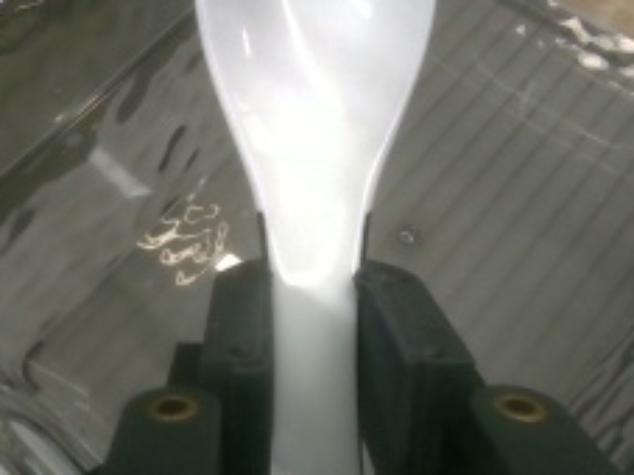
Looking at this photo, what's the depth of the white spoon at (317, 88)?
=> about 3.5 in
Looking at this photo, what's the depth of point (587, 138)?
=> about 9.6 in
Looking at this photo, what's the depth of point (406, 395)?
=> about 2.9 in
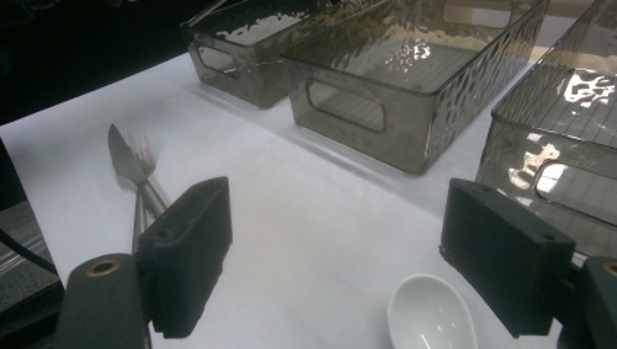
Looking at this photo, what's the depth of the white spoon at (432, 314)?
=> about 6.6 in
Looking at this photo, what's the depth of point (396, 327)?
=> about 6.4 in
Looking at this photo, what's the depth of point (96, 215)?
=> about 10.9 in
